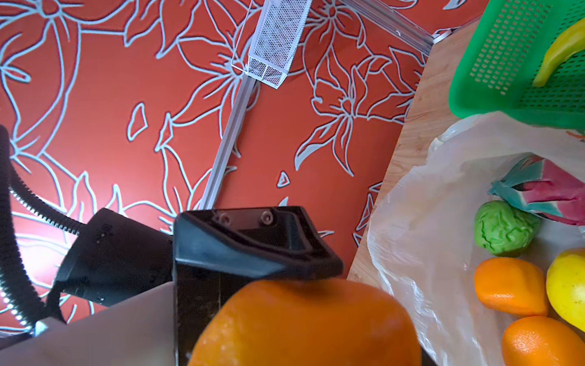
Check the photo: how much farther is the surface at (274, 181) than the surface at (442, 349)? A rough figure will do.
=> 457 millimetres.
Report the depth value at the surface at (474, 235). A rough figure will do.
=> 356 millimetres.
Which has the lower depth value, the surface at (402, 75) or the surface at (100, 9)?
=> The surface at (100, 9).
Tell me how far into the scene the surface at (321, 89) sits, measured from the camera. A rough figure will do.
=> 740 millimetres.
